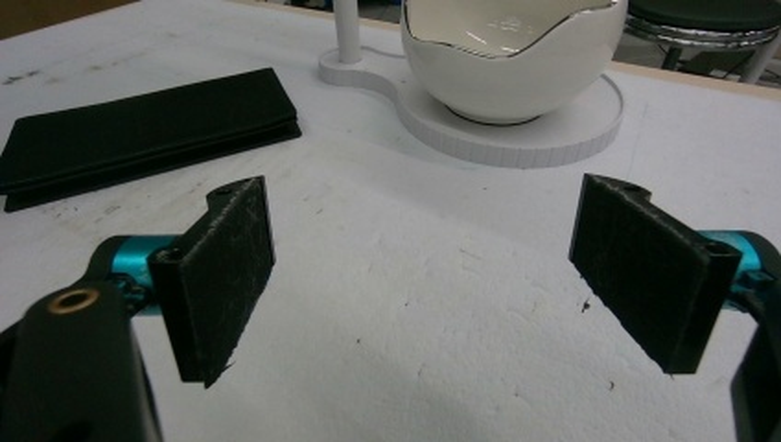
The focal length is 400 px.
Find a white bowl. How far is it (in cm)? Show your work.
Location: (498, 59)
Edge pixels: (409, 62), (606, 62)
Apparent size = 606 - 409 = 197 px
Physical size ≈ 11.4 cm
Distance = focal length · physical size / apparent size = 400 · 11.4 / 197 = 23.1 cm
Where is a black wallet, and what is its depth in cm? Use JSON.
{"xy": [80, 150], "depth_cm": 25.8}
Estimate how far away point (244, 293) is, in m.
0.092
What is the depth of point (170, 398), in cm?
15.6
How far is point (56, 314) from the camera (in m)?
0.061
